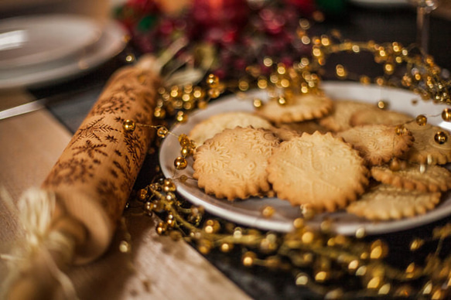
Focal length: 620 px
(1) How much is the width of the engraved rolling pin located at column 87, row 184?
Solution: From the image, the width of the engraved rolling pin located at column 87, row 184 is estimated at 64 mm.
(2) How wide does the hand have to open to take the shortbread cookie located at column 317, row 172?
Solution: The physical width of the shortbread cookie located at column 317, row 172 comes out to 84 mm.
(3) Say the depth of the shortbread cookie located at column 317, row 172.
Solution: In camera coordinates, the shortbread cookie located at column 317, row 172 has a depth of 525 mm.
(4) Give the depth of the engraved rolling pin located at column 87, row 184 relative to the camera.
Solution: The depth of the engraved rolling pin located at column 87, row 184 is 490 mm.
